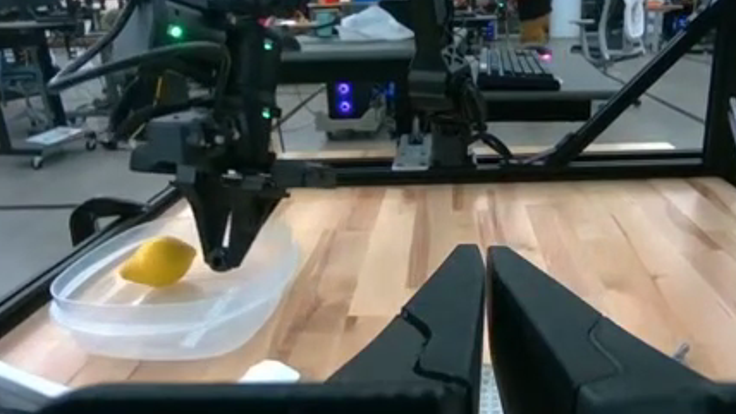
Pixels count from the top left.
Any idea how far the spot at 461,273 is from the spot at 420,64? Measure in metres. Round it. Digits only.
0.64
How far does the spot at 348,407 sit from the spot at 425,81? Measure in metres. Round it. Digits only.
0.69
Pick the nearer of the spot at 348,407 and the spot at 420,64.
spot at 348,407
